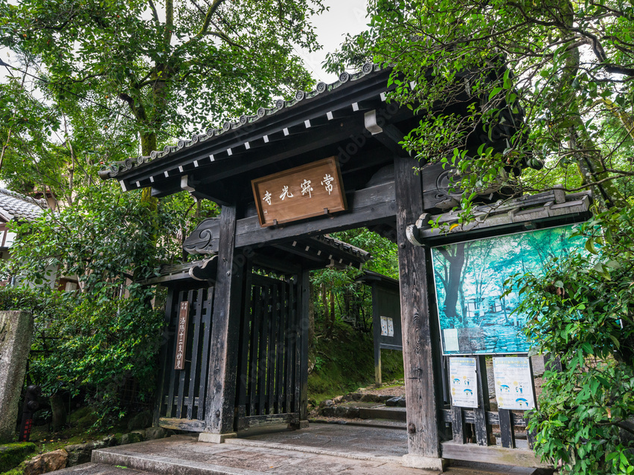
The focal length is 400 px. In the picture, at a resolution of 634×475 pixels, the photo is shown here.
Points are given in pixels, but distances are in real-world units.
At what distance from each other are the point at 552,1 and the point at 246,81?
341 inches

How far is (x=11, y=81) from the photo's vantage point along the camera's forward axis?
31.4ft

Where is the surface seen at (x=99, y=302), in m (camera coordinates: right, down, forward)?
(-3.90, 1.16, 7.25)

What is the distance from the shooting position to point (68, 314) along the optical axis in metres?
7.77

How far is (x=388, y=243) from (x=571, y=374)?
10099 millimetres

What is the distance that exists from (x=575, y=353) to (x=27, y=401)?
702cm

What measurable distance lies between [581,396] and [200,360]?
20.1ft

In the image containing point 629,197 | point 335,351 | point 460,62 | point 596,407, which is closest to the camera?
point 596,407

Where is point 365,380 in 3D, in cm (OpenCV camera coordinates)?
(174, 513, 1439)

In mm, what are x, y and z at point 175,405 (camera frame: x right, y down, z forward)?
(-2502, 2987, 7175)

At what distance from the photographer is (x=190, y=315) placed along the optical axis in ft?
24.3

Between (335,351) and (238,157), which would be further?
(335,351)

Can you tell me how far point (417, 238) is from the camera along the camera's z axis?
4849 millimetres

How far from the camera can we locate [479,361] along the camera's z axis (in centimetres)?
437

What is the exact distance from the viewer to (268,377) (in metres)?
7.74

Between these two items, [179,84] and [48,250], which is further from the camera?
[179,84]

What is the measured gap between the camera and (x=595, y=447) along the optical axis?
2.67 metres

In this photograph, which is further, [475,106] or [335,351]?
[335,351]

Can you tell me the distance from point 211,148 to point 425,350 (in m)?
4.24

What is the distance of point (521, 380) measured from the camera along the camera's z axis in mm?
4101

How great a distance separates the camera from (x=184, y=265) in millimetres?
7397

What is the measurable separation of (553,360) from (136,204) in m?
7.42

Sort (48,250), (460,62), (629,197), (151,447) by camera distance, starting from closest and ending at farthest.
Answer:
(460,62)
(151,447)
(48,250)
(629,197)
